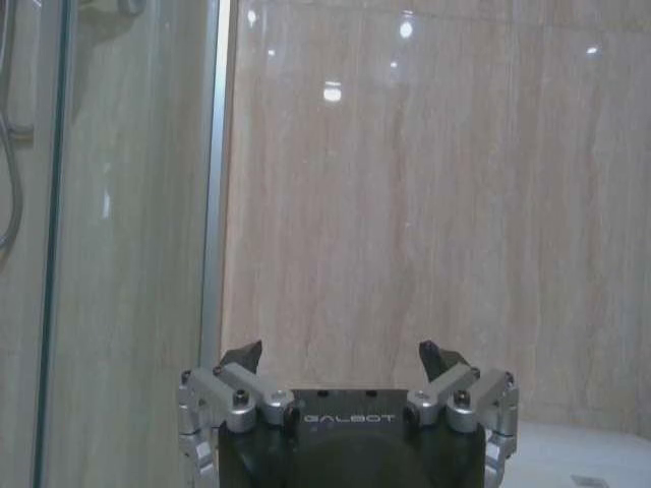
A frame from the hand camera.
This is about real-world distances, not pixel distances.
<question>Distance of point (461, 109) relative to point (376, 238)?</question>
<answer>27.0 cm</answer>
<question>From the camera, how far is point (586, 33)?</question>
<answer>68.9 cm</answer>
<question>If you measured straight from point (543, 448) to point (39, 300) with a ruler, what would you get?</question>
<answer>65.4 cm</answer>
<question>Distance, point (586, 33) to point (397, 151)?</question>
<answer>44.6 cm</answer>
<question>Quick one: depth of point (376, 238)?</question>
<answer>68.3 cm</answer>
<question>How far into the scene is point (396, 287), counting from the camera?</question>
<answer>68.1 cm</answer>
